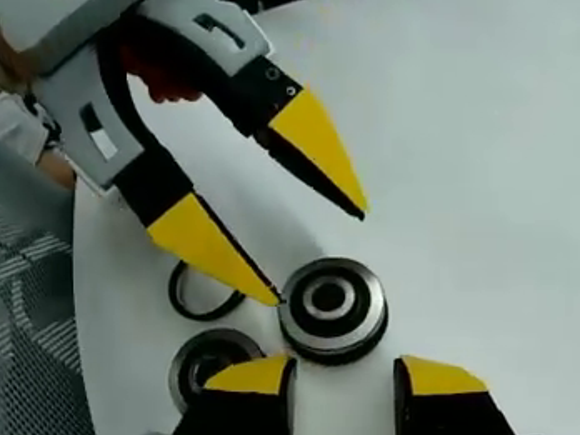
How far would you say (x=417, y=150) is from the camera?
0.207 m

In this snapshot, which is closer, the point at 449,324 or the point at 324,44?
the point at 449,324

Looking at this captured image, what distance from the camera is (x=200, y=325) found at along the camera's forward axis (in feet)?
0.526

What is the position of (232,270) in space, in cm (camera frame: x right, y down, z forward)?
(-1.9, 1.8, 11.5)

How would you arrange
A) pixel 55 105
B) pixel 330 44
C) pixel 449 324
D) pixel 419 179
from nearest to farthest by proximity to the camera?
1. pixel 55 105
2. pixel 449 324
3. pixel 419 179
4. pixel 330 44

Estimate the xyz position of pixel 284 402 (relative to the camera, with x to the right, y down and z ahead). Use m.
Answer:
(-0.003, 0.049, 0.084)

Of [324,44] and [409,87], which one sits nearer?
[409,87]

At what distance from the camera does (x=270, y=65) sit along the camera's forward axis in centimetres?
12.3

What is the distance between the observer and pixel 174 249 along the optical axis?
0.114m

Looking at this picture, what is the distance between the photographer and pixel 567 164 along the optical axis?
6.59 inches

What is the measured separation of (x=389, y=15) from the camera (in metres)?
0.406

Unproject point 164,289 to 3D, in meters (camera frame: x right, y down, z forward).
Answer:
(-0.068, 0.039, 0.180)

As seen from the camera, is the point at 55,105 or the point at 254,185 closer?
the point at 55,105

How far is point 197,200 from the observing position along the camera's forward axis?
0.377 ft

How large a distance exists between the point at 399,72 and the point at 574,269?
22.4 cm

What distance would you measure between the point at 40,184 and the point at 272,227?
220 mm

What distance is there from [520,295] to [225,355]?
4.97 inches

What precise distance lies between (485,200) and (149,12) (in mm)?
187

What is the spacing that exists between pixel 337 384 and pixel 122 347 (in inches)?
4.32

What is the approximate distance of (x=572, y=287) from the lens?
0.396 feet

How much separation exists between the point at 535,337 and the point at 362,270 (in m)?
0.080

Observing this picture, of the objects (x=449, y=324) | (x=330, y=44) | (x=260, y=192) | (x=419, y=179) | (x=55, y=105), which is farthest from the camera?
(x=330, y=44)

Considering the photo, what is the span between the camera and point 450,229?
16.3 cm
